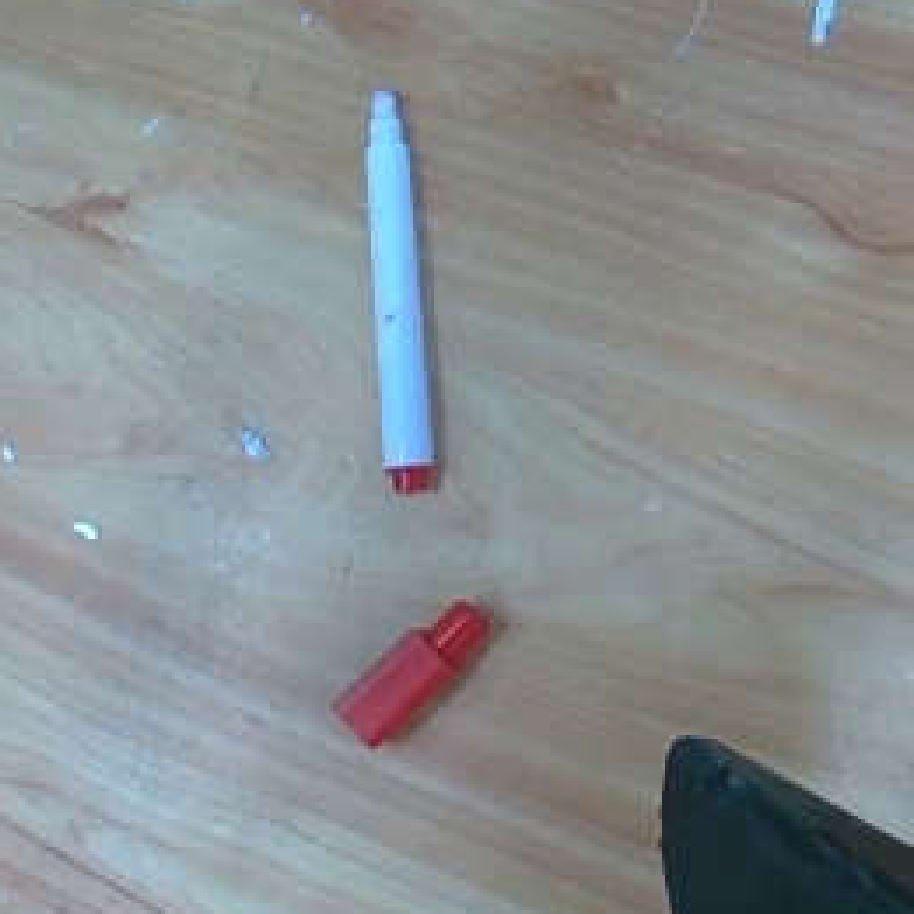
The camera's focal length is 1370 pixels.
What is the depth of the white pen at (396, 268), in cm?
28.2
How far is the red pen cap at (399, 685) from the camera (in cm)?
27.4
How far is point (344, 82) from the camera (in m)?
0.288
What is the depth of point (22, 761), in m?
0.307
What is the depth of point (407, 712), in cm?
27.1
